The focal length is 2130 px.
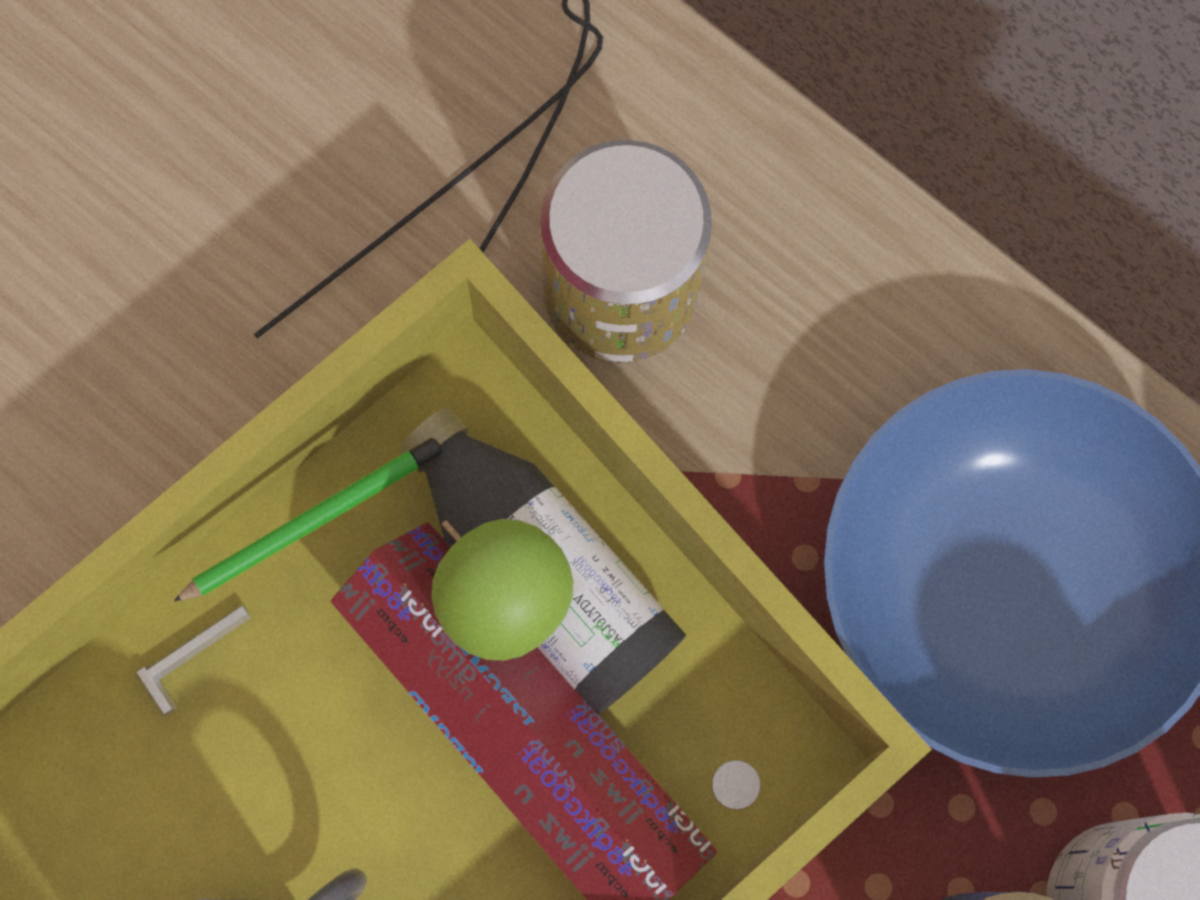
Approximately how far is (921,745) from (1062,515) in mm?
155

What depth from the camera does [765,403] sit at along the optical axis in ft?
3.317

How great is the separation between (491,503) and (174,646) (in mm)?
167

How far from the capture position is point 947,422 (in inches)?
38.62

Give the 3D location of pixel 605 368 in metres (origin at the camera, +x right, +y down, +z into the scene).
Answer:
(0.003, -0.039, 1.013)

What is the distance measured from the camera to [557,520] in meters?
0.944

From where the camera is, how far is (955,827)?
3.185ft

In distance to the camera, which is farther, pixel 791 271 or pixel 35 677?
pixel 791 271

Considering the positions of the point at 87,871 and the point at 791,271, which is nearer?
the point at 87,871

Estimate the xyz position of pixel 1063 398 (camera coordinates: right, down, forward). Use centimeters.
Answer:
(21.2, -2.4, 97.4)

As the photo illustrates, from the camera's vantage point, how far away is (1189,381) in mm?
1545

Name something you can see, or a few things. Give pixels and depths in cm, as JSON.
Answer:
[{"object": "bowl", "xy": [1022, 572], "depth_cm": 99.2}, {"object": "hex key", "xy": [183, 655], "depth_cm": 97.2}]

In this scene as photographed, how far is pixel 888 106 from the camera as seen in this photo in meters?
1.521

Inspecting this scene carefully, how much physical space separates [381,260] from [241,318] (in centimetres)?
7.2

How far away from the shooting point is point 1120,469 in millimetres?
985

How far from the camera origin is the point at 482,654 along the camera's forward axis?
89.6 centimetres

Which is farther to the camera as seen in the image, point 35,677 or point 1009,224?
point 1009,224

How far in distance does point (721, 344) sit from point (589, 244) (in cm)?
12.8
